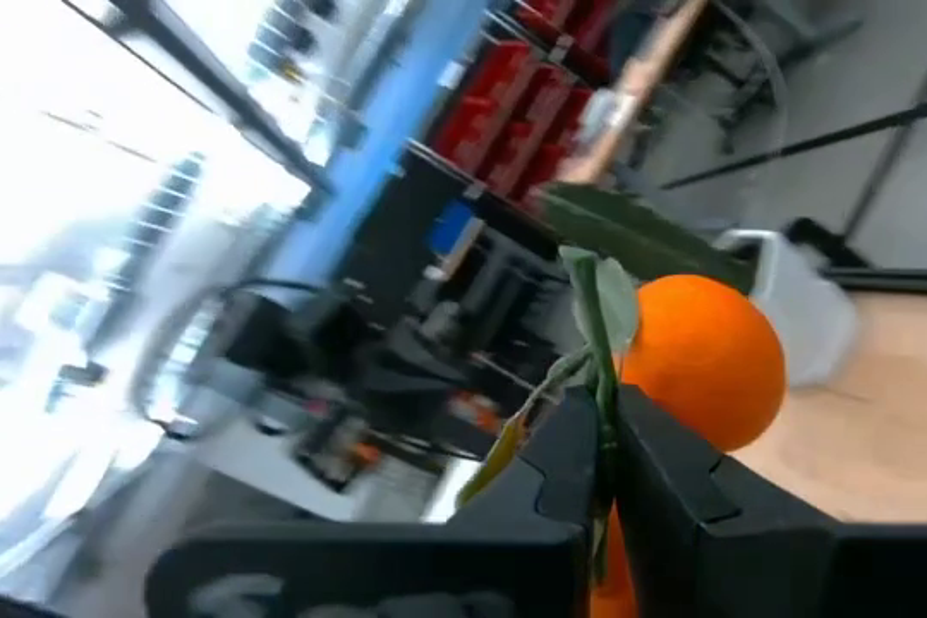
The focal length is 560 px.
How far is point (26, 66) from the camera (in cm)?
243.8
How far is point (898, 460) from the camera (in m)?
0.469
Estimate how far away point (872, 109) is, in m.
2.220
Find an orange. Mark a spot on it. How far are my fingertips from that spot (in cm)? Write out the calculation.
Where the fingertips would meet: pixel (598, 406), depth: about 10.9 cm
Orange: pixel (704, 366), depth: about 11.6 cm
Forward = object depth - fingertip depth = 11.6 - 10.9 = 0.7 cm
Right of the fingertips: about 2.3 cm
Down from the fingertips: about -0.7 cm
Total distance = sqrt(forward^2 + right^2 + down^2) = sqrt(0.7^2 + 2.3^2 + (-0.7)^2) = 2.5 cm
